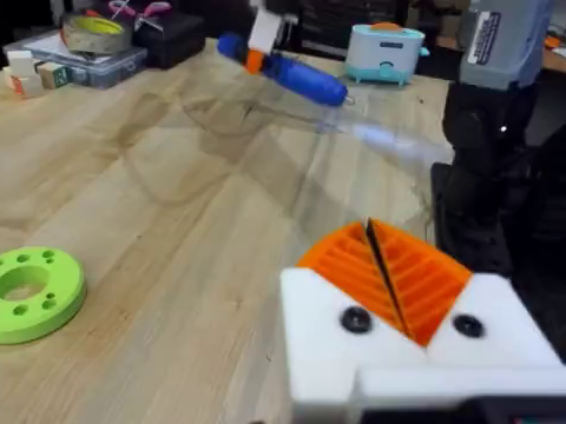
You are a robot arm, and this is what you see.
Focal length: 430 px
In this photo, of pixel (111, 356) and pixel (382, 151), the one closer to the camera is pixel (111, 356).
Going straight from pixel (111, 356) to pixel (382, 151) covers 44.9 centimeters.
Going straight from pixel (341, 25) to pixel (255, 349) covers 169.1 centimeters.
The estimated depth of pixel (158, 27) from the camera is 74.9 centimeters.
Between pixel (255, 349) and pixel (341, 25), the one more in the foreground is pixel (255, 349).
